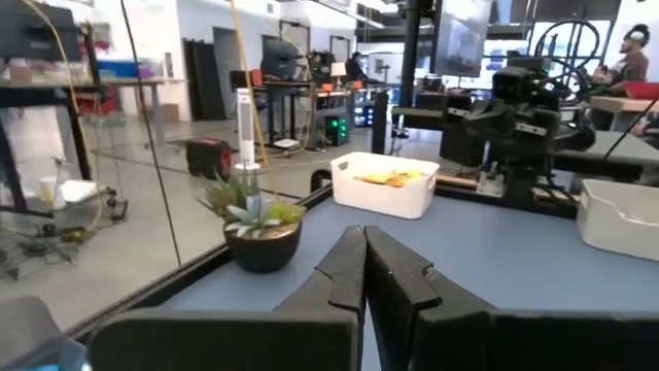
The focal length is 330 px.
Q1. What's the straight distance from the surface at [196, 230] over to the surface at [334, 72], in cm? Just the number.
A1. 341.4

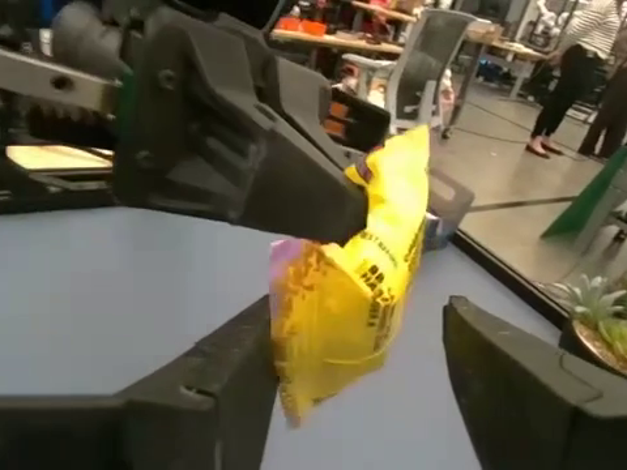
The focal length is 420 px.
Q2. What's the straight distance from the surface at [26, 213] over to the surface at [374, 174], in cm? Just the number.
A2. 48.9

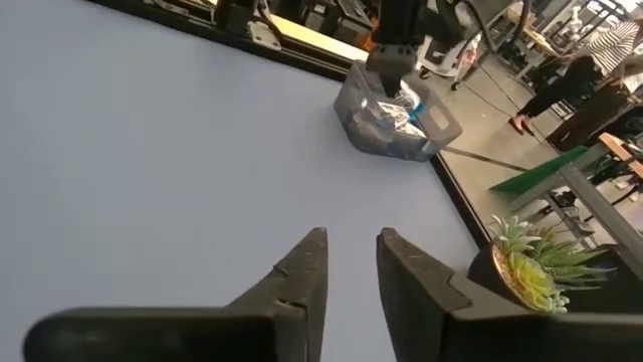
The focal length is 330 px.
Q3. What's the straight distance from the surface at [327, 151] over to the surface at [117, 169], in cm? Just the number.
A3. 26.0

